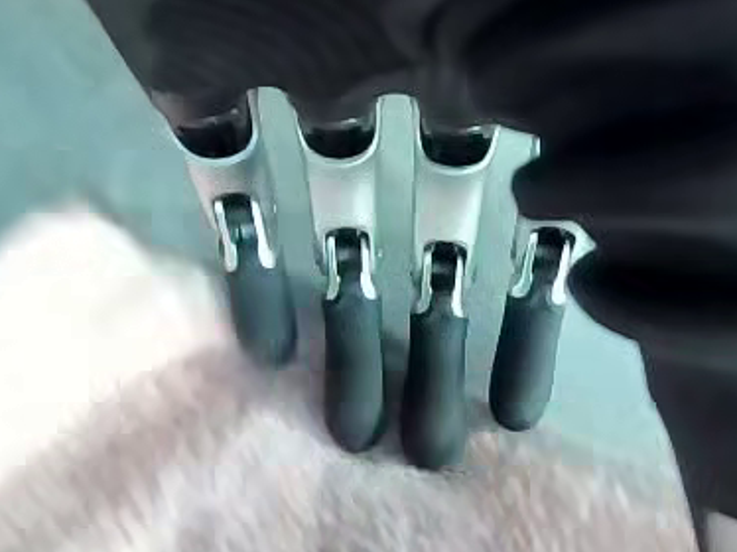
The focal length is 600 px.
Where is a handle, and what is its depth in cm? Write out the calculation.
Location: (353, 306)
Edges: (326, 340), (381, 339)
Span in the image = √((381 − 326)² + (340 − 339)²) = 55 px
Physical span ≈ 1.3 cm
Distance from the camera = focal length × physical span / span in the image = 600 × 1.3 / 55 = 14.2 cm
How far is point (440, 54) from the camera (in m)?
0.071
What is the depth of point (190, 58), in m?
0.101
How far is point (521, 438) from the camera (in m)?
0.139
